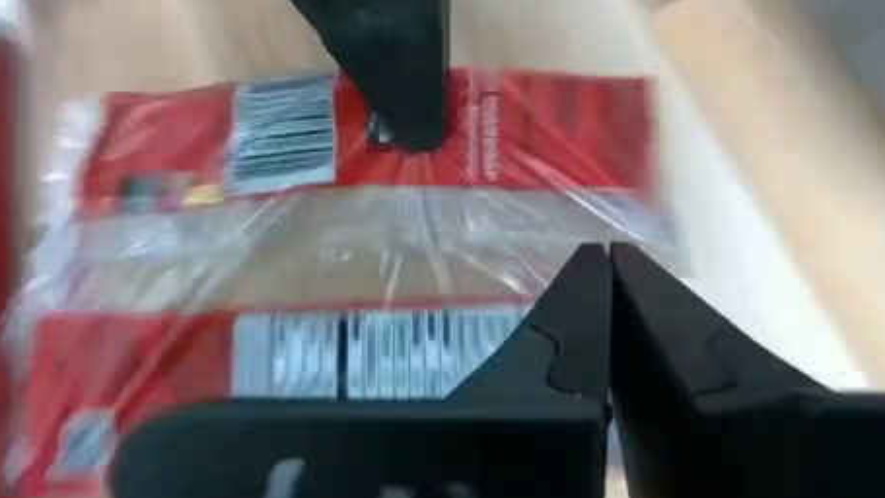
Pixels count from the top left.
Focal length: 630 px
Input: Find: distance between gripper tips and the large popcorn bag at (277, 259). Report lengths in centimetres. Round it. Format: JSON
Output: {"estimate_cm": 10}
